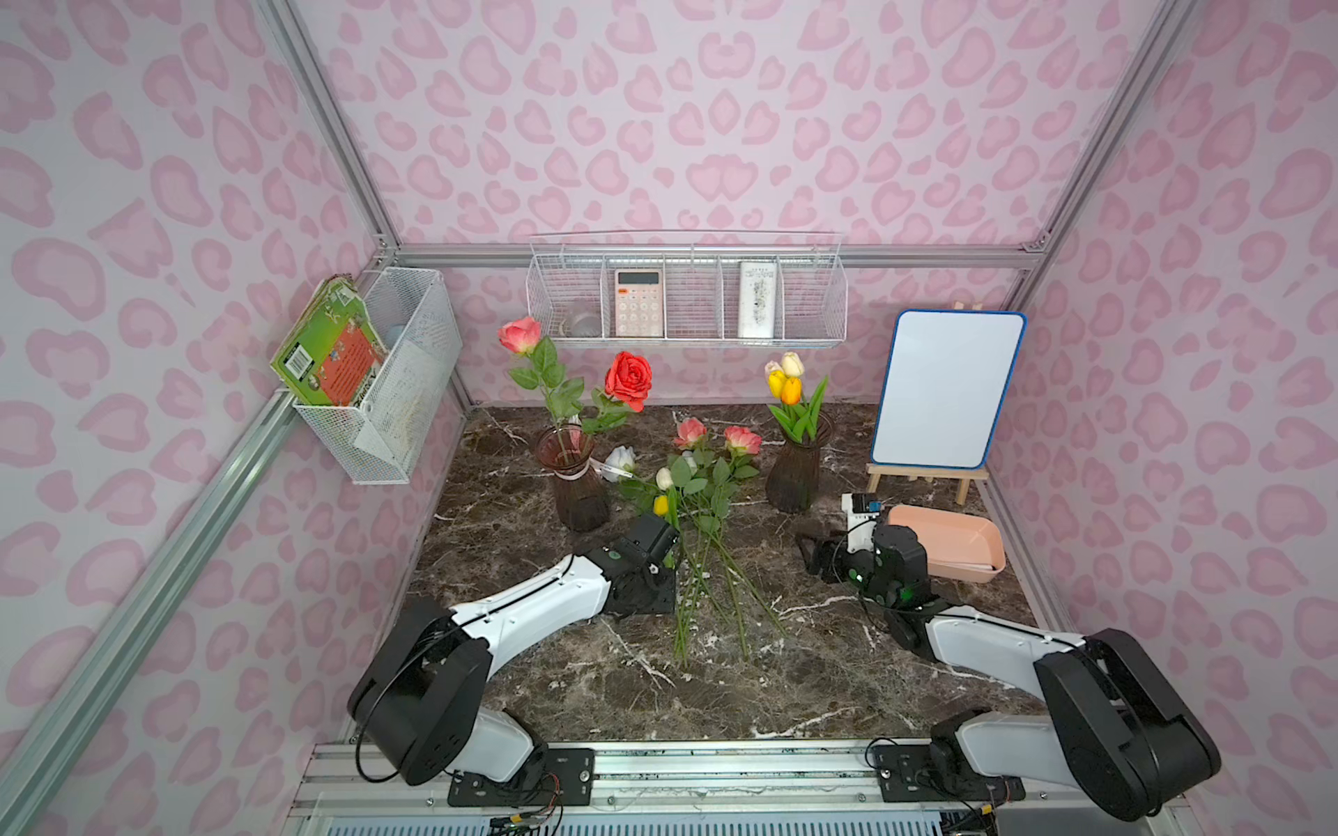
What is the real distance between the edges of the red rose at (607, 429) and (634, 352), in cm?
15.9
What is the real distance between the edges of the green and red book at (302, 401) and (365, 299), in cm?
18.4
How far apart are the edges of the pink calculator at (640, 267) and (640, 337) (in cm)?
13.0
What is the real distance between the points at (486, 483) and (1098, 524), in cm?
114.2
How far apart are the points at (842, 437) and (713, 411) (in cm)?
29.8
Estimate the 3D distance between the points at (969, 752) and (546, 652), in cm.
62.6
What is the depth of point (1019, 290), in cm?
102.4
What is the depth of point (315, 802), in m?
0.732
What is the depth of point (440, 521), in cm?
103.5
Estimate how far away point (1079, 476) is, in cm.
92.8
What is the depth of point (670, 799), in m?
0.734
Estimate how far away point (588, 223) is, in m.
0.954
